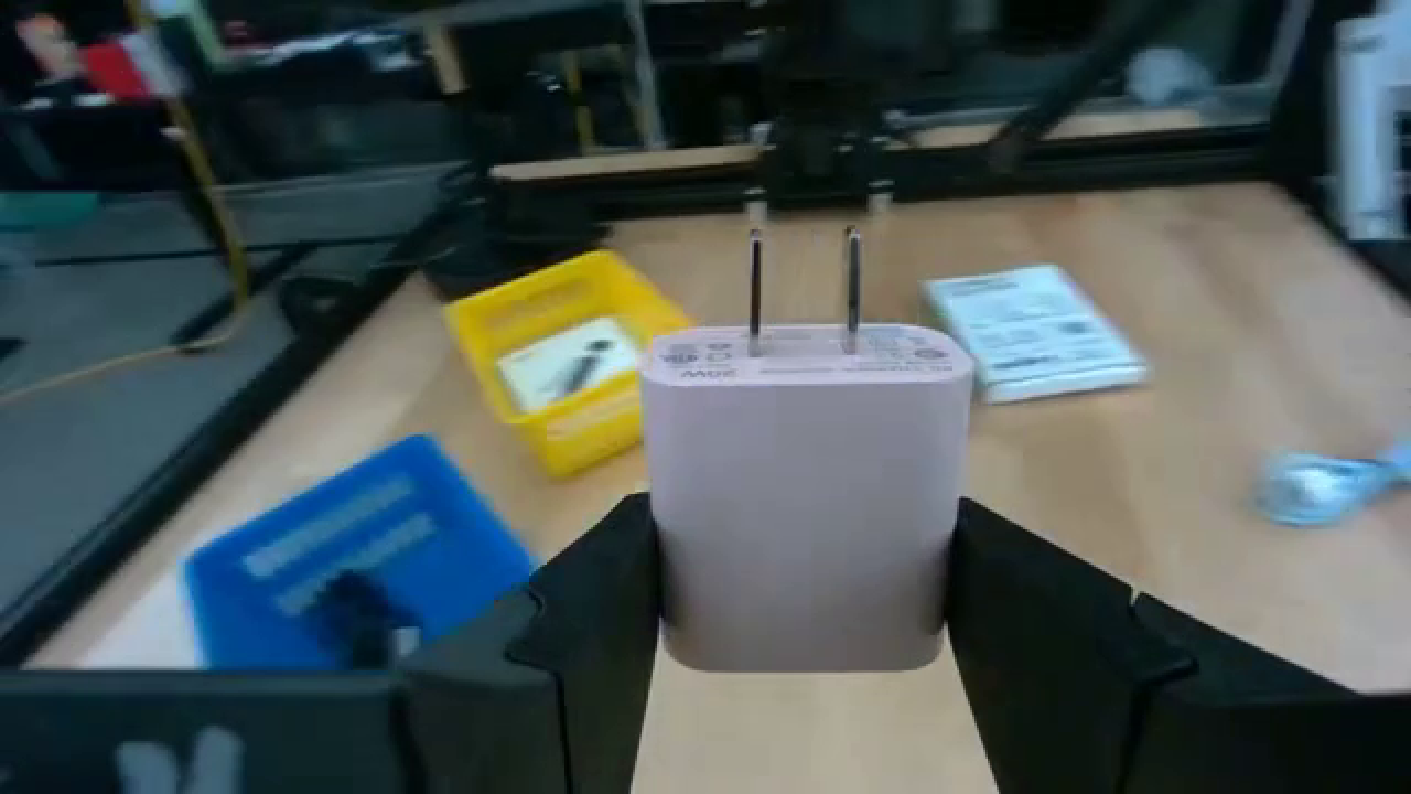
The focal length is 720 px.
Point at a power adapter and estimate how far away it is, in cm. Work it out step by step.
Location: (805, 486)
Opposite edges: (647, 451), (964, 451)
Size in the image = 964 − 647 = 317 px
True size ≈ 3.9 cm
Distance = focal length × true size ÷ size in the image = 720 × 3.9 ÷ 317 = 8.9 cm
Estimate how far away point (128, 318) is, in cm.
280.0
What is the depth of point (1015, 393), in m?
0.391
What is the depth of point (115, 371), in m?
2.462
